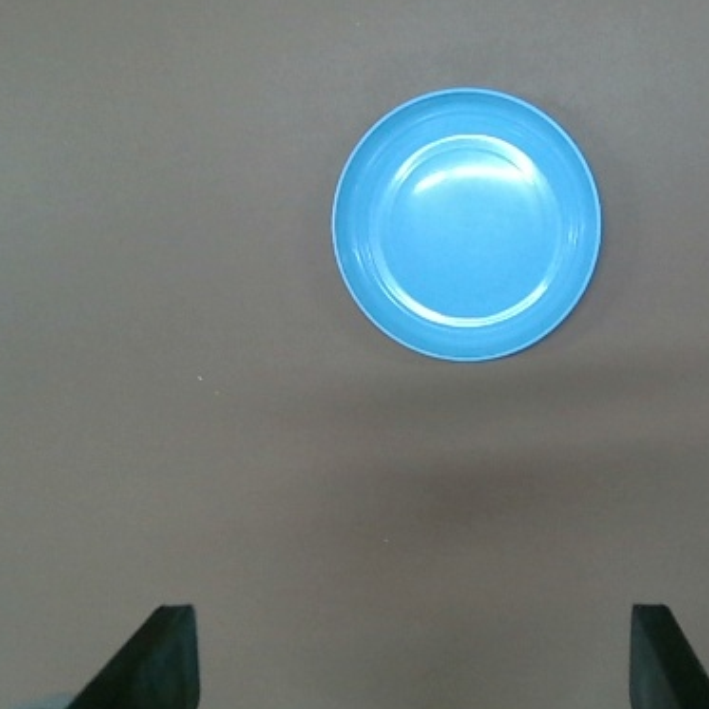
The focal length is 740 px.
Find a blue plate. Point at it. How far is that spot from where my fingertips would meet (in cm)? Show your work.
Where the fingertips would meet: pixel (415, 621), depth: about 16.4 cm
Blue plate: pixel (466, 202), depth: about 55.1 cm
Forward = object depth - fingertip depth = 55.1 - 16.4 = 38.7 cm
Right of the fingertips: about 1.4 cm
Down from the fingertips: about -16.7 cm
Distance = sqrt(forward^2 + right^2 + down^2) = sqrt(38.7^2 + 1.4^2 + (-16.7)^2) = 42.2 cm
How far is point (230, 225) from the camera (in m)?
0.575
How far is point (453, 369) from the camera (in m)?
0.582
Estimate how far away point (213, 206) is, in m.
0.573
